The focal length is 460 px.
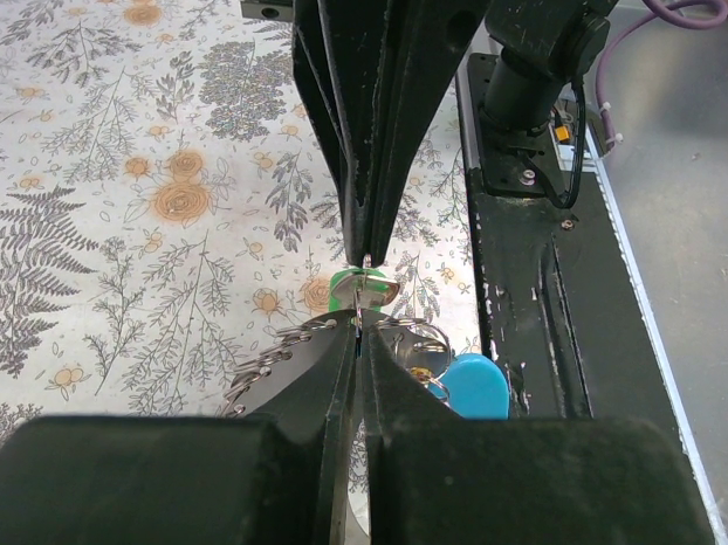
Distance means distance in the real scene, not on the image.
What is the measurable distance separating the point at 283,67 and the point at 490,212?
0.262m

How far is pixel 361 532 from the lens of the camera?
0.246m

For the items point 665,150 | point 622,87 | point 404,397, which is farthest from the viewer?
point 622,87

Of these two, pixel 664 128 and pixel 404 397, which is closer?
pixel 404 397

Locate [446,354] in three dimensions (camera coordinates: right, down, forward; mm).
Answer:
(31, 31, 171)

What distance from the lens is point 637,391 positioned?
0.300 metres

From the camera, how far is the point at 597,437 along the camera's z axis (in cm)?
3.3

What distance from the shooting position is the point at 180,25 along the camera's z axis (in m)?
0.492

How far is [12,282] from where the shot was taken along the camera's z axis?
312 millimetres

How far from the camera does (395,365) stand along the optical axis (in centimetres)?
10.6

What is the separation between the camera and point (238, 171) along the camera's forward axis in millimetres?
384

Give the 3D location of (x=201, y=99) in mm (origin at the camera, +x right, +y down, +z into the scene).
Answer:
(-153, -163, 429)

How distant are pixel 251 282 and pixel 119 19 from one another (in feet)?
1.213

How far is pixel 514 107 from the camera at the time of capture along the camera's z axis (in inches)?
15.74

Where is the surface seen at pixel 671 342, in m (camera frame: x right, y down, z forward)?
(0.224, 0.051, 0.325)

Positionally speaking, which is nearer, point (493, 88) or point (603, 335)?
point (603, 335)

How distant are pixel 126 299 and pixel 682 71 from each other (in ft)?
2.023

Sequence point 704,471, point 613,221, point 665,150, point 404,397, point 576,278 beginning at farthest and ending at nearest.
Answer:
point 665,150
point 613,221
point 576,278
point 704,471
point 404,397

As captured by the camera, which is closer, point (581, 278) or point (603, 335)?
point (603, 335)

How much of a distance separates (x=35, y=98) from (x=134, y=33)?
12.7 centimetres

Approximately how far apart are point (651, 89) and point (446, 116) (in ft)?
0.796

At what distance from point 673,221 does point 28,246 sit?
51.6 cm

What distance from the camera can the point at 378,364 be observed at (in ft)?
0.350
